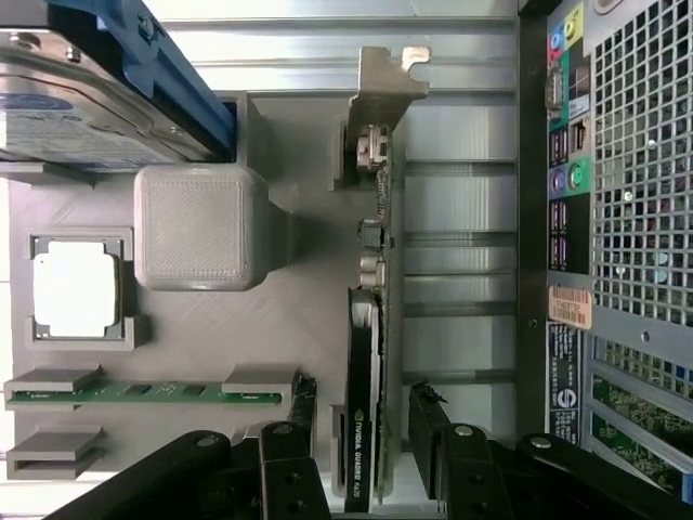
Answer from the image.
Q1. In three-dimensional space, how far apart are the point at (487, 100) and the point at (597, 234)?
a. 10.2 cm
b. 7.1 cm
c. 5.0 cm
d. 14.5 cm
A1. a

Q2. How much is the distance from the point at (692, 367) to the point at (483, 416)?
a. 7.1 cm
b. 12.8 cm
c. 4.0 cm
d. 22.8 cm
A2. b

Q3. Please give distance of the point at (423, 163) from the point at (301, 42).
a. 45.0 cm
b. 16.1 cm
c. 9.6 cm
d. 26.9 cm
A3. c

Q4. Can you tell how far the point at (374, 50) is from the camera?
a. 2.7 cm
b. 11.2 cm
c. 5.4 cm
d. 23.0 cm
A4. b

